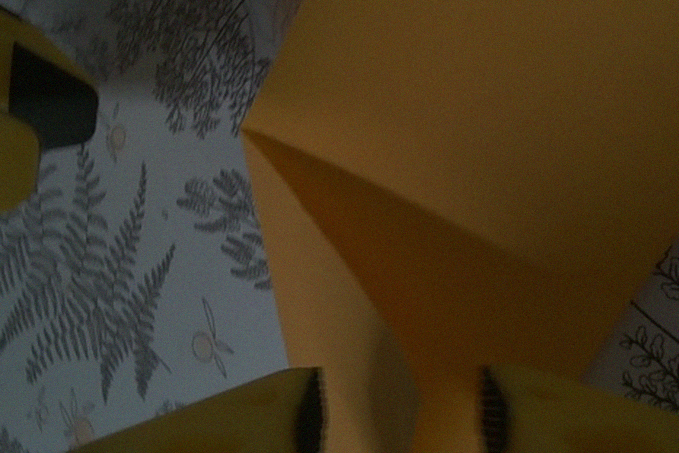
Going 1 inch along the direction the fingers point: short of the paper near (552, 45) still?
yes
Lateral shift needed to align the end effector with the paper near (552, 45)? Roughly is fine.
right: 1 inch
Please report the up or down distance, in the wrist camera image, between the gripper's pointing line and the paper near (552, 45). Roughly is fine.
up: 2 inches
